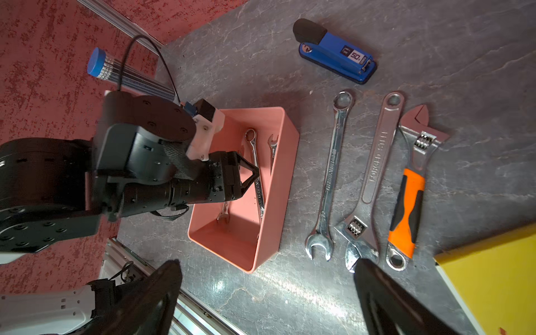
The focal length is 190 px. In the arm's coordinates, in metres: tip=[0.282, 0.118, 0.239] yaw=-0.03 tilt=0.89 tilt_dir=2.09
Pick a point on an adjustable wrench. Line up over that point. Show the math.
Adjustable wrench: at (356, 228)
Where the gripper would land: (346, 238)
Offset right in the image ≈ 0.014 m
Offset up in the image ≈ 0.013 m
Image right, in the arm's axes = (cos(yaw), sin(yaw)) = (cos(-0.03), sin(-0.03)) = (1.000, -0.030)
Image up, in the arm's axes = (-sin(yaw), cos(yaw)) = (0.030, 1.000)
Move = offset right × image right + offset up × image up = 0.014 × (1.000, -0.030) + 0.013 × (0.030, 1.000) = (0.014, 0.013) m
Target = tip + move = (0.282, 0.118) + (0.014, 0.013) = (0.296, 0.131) m
Distance to move = √(0.014² + 0.013²) = 0.019 m
Lined up before moving (within 0.02 m)? 0.019 < 0.02, so yes
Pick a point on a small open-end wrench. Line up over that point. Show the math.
Small open-end wrench: at (319, 237)
Where the gripper would land: (346, 238)
Offset right in the image ≈ -0.042 m
Offset up in the image ≈ -0.001 m
Image right, in the arm's axes = (cos(yaw), sin(yaw)) = (cos(-0.03), sin(-0.03)) = (1.000, -0.030)
Image up, in the arm's axes = (-sin(yaw), cos(yaw)) = (0.030, 1.000)
Move = offset right × image right + offset up × image up = -0.042 × (1.000, -0.030) + (-0.001) × (0.030, 1.000) = (-0.042, 0.000) m
Target = tip + move = (0.282, 0.118) + (-0.042, 0.000) = (0.240, 0.118) m
Distance to move = √((-0.042)² + 0.000²) = 0.042 m
Lined up before moving (within 0.02 m)? 0.042 ≥ 0.02, so no
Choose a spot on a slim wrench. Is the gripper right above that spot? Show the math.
Slim wrench: at (250, 130)
Where the gripper would land: (346, 238)
Offset right in the image ≈ -0.177 m
Offset up in the image ≈ 0.198 m
Image right, in the arm's axes = (cos(yaw), sin(yaw)) = (cos(-0.03), sin(-0.03)) = (1.000, -0.030)
Image up, in the arm's axes = (-sin(yaw), cos(yaw)) = (0.030, 1.000)
Move = offset right × image right + offset up × image up = -0.177 × (1.000, -0.030) + 0.198 × (0.030, 1.000) = (-0.171, 0.203) m
Target = tip + move = (0.282, 0.118) + (-0.171, 0.203) = (0.111, 0.321) m
Distance to move = √((-0.171)² + 0.203²) = 0.265 m
Lined up (within 0.02 m)? 0.265 ≥ 0.02, so no
